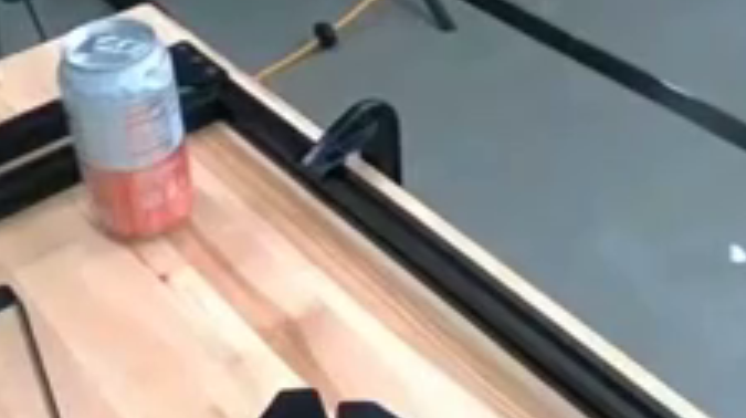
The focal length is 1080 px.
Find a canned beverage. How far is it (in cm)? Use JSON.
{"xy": [124, 131], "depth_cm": 60.8}
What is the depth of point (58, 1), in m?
2.749
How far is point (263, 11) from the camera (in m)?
2.629
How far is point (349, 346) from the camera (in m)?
0.578
